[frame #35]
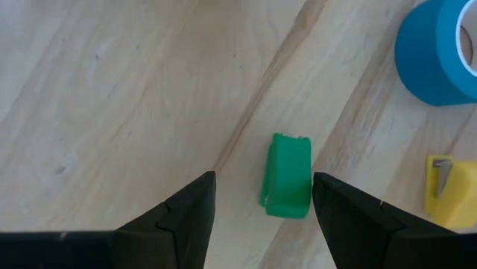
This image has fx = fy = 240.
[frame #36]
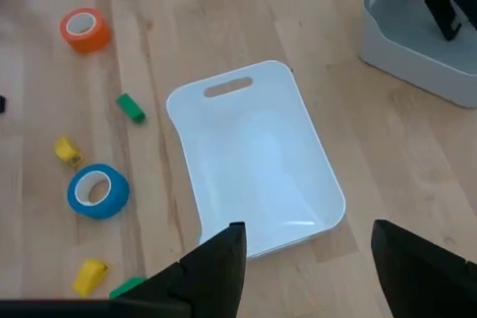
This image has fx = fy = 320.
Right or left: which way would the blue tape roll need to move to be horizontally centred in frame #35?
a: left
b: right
a
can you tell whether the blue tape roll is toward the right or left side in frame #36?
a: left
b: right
a
